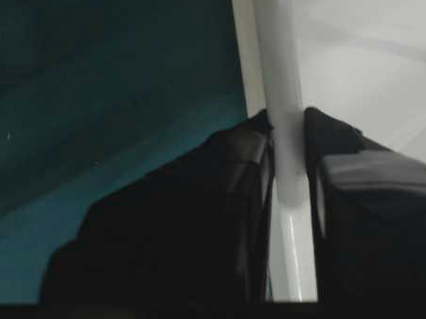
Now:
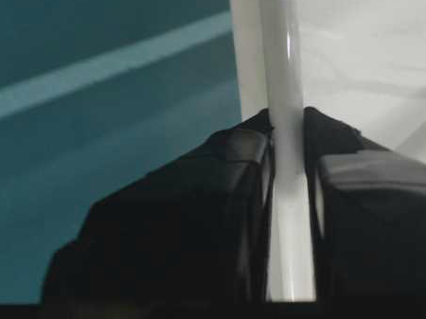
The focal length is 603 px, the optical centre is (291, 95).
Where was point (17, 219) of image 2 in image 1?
out of view
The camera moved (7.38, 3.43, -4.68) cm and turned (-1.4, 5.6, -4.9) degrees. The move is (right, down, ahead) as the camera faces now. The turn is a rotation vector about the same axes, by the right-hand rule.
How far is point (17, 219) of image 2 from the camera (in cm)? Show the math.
Match in image 1: out of view, so can't triangulate
Estimated depth: about 27.3 cm
